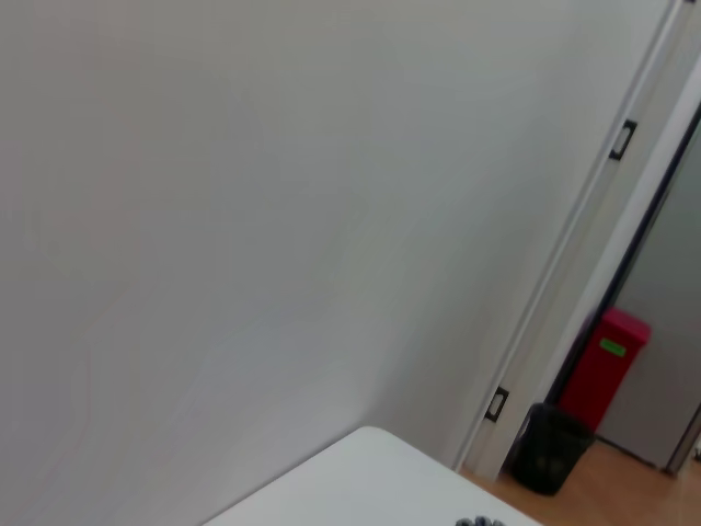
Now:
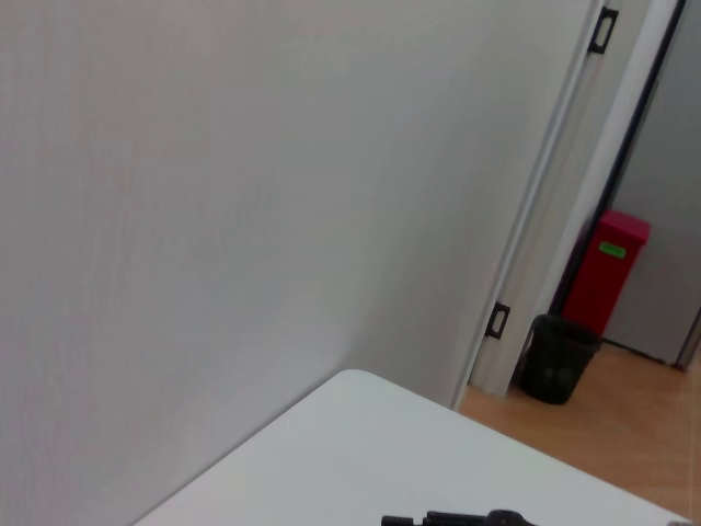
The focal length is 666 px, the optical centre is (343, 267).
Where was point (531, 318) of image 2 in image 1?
[528, 405]
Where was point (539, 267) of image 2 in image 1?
[541, 355]
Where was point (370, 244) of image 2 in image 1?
[403, 312]
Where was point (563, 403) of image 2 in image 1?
[552, 495]
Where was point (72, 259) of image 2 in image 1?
[185, 293]
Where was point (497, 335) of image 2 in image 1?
[493, 418]
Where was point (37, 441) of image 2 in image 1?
[125, 447]
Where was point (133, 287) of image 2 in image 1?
[220, 323]
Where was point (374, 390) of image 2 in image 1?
[391, 449]
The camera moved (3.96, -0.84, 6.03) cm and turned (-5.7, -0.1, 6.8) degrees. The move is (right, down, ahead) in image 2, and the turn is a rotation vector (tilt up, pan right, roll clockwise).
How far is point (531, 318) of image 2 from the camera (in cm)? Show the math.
Same point in image 1: (528, 405)
Lens distortion: small
Corrected for the turn = (528, 405) rotated by (5.7, 0.1, -6.8) degrees = (538, 315)
Shift in x = 538 − 531 = 7 px, too small to triangulate
Depth by eye ≈ 225.3 cm
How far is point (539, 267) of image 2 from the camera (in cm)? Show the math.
Same point in image 1: (541, 355)
Lens distortion: small
Corrected for the turn = (541, 355) rotated by (5.7, 0.1, -6.8) degrees = (546, 265)
Shift in x = 546 − 539 = 7 px, too small to triangulate
Depth by eye ≈ 217.8 cm
